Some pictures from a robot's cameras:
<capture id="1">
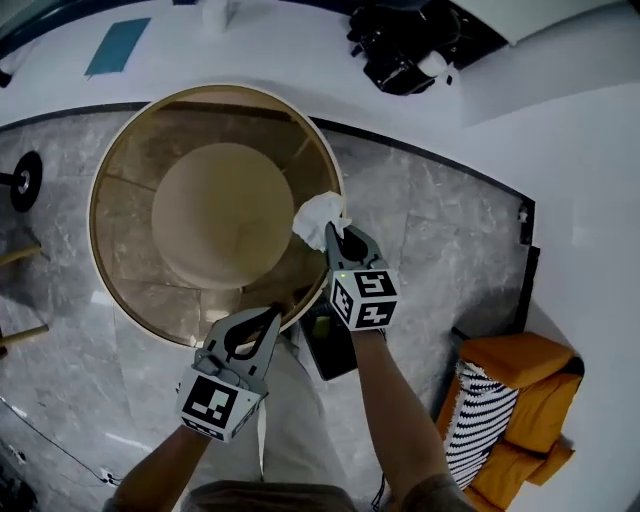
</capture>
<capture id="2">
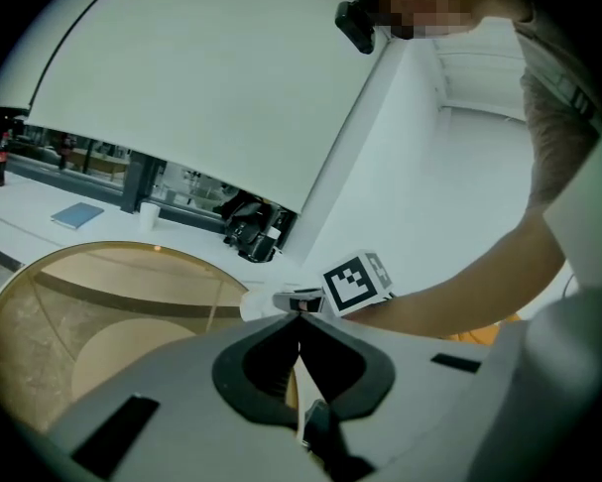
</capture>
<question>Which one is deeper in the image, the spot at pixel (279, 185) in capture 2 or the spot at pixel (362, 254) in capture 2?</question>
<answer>the spot at pixel (279, 185) in capture 2</answer>
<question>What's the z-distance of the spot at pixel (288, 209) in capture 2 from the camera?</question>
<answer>around 35 inches</answer>
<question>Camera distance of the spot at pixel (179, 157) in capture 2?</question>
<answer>around 19 inches</answer>
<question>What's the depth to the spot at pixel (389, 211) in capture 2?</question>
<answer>around 46 inches</answer>
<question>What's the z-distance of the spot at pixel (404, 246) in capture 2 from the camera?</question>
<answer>around 51 inches</answer>
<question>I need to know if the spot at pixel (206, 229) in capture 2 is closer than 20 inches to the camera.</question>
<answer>no</answer>
